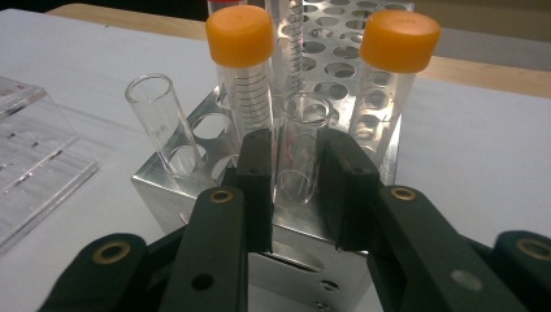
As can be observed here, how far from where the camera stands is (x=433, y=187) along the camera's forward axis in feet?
0.660

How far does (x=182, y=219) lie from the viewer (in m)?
0.127

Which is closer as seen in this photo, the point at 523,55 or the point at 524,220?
the point at 524,220

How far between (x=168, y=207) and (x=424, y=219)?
100 millimetres

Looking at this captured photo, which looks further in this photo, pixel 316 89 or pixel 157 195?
pixel 316 89

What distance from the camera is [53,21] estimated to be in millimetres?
419

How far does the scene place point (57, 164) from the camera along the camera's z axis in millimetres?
193

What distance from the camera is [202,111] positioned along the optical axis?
0.478 ft

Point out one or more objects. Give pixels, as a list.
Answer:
- metal tube rack [195,186]
- open glass tube [299,150]

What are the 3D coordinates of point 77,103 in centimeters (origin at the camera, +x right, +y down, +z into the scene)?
(-19.5, -5.2, 27.6)

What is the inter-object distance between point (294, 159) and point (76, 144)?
0.617ft

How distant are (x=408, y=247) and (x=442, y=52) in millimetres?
2161

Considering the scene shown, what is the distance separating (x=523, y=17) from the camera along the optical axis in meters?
1.104

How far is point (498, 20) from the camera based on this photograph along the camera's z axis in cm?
114.0

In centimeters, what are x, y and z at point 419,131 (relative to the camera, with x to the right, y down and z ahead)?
(12.4, -2.1, 24.3)

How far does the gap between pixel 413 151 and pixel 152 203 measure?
19.6cm

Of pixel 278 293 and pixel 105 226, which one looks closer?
pixel 278 293

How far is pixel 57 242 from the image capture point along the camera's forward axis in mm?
175
